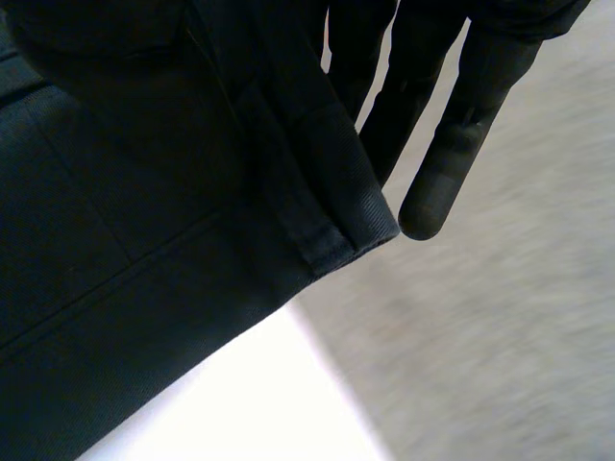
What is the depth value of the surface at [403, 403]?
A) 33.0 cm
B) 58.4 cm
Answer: B)
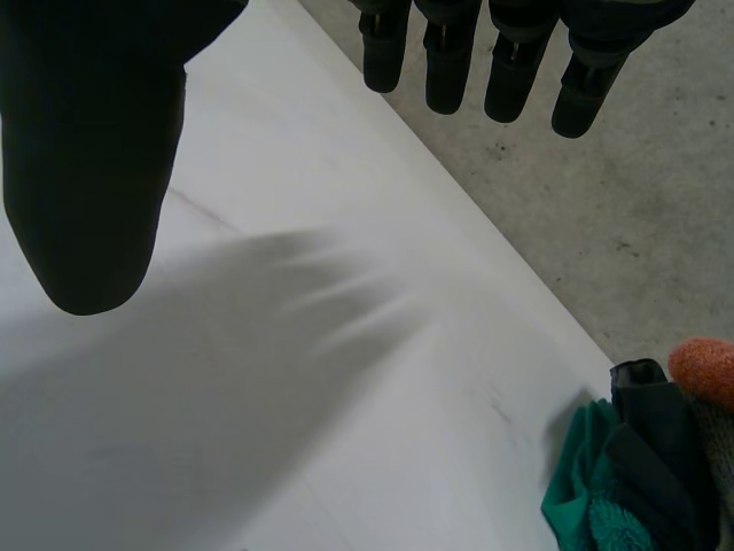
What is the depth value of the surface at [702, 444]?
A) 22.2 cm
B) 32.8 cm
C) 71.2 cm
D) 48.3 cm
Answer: A)
